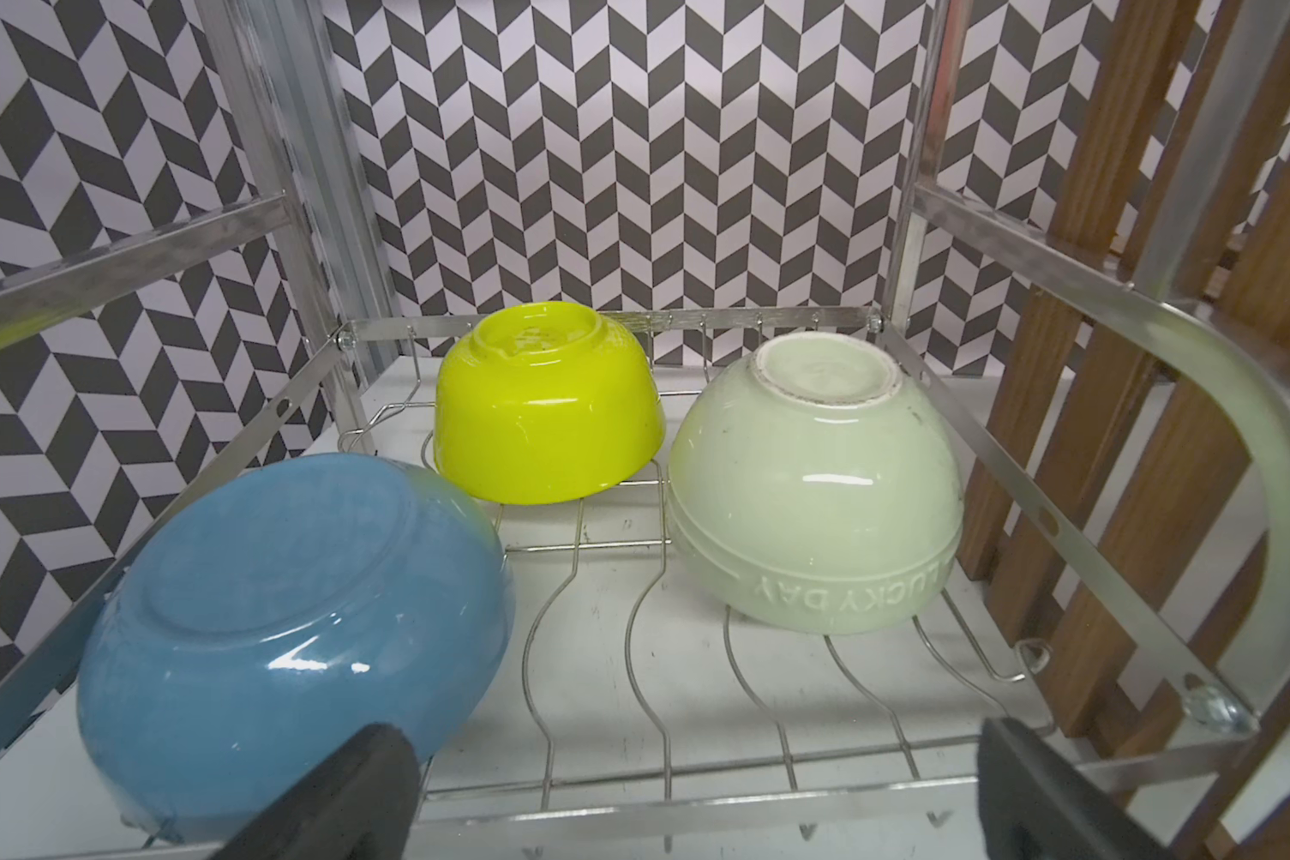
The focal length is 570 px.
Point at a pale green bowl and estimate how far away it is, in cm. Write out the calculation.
Pixel: (813, 472)
Opposite edges: (815, 332), (815, 633)
Span in the image = 633 - 332 = 301 px
Physical span: about 10.7 cm
Distance = focal length * physical span / span in the image = 570 * 10.7 / 301 = 20.3 cm
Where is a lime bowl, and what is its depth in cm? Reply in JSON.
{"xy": [549, 425], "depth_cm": 25.2}
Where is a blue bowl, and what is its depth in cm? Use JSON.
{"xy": [309, 611], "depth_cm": 15.5}
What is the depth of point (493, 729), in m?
0.216
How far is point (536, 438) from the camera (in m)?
0.254
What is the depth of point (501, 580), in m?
0.199
